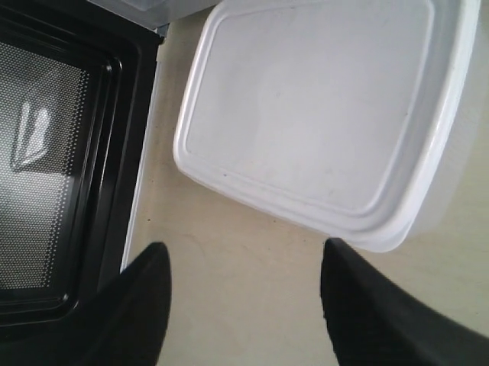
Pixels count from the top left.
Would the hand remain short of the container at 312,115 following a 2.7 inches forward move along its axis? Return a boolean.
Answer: True
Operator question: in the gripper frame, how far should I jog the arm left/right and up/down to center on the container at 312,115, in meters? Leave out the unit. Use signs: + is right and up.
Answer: (+0.041, +0.025)
